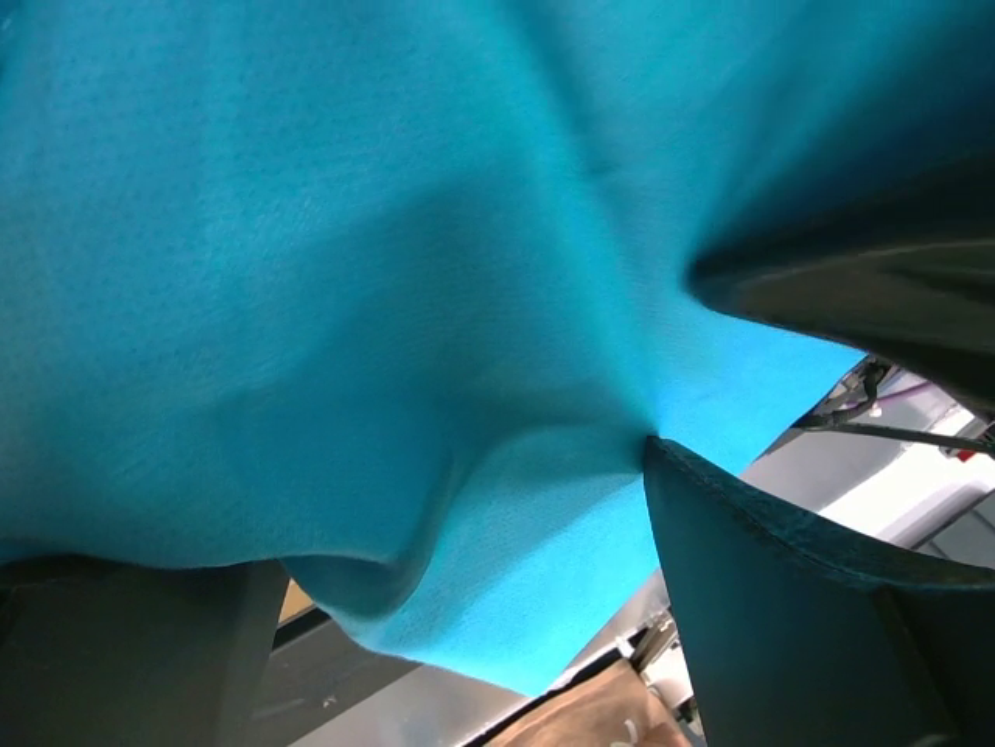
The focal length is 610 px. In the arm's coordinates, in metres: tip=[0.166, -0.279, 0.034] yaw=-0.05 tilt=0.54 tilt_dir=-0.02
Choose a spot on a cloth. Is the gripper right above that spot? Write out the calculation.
Cloth: at (350, 318)
Where the gripper would land: (478, 448)
Offset right in the image ≈ -0.023 m
Offset up in the image ≈ 0.067 m
Image right, in the arm's axes = (cos(yaw), sin(yaw)) = (cos(-0.05), sin(-0.05)) = (0.999, -0.050)
Image up, in the arm's axes = (-sin(yaw), cos(yaw)) = (0.050, 0.999)
Move = offset right × image right + offset up × image up = -0.023 × (0.999, -0.050) + 0.067 × (0.050, 0.999) = (-0.020, 0.068) m
Target = tip + move = (0.166, -0.279) + (-0.020, 0.068) = (0.146, -0.211) m
Distance to move = √((-0.020)² + 0.068²) = 0.071 m
Lined up (within 0.02 m)? 0.071 ≥ 0.02, so no
